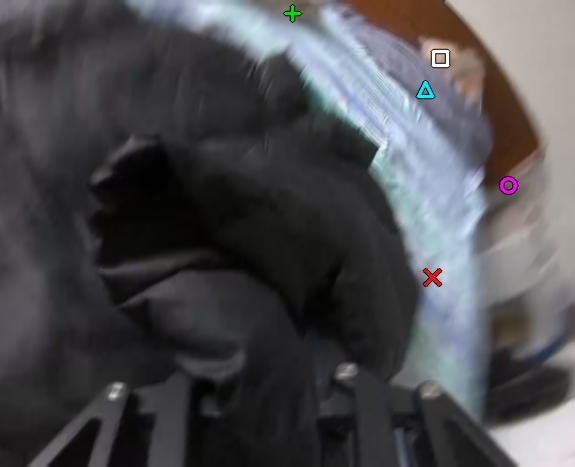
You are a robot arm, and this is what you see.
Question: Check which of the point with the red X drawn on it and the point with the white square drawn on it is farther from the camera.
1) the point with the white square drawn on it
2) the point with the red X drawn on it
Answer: 1

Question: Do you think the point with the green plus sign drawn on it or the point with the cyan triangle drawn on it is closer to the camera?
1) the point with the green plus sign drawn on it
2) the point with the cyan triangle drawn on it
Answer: 1

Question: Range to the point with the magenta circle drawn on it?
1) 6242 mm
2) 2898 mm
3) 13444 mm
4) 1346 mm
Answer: 4

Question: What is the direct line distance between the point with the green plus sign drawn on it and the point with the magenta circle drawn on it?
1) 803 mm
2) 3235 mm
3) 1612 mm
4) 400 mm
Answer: 3

